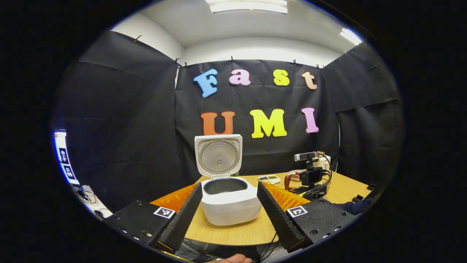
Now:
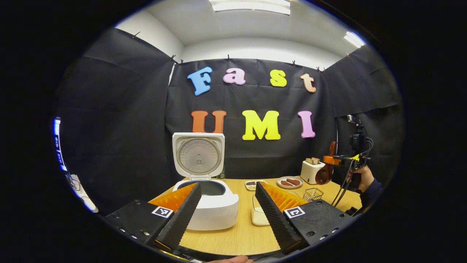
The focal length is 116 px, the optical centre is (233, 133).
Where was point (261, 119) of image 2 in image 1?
[268, 117]
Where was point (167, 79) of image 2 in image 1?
[173, 82]
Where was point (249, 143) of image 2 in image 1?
[258, 141]
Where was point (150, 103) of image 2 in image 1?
[159, 108]
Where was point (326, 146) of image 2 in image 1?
[329, 140]
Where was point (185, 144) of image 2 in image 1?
[207, 146]
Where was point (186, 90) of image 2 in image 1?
[193, 93]
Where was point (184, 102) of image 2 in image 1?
[192, 105]
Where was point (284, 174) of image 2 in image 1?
[293, 168]
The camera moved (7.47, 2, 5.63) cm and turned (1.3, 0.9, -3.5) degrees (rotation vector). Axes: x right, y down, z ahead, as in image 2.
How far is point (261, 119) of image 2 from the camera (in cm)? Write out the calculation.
Match in image 1: (268, 117)
Lens distortion: small
Corrected for the turn = (268, 117) rotated by (-1.3, -0.9, 3.5) degrees = (267, 122)
Shift in x = 267 − 261 = 6 px, too small to triangulate
Depth ≈ 103.4 cm
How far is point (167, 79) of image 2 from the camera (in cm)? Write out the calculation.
Match in image 1: (173, 82)
Lens distortion: too large to triangulate
Depth ≈ 94.4 cm
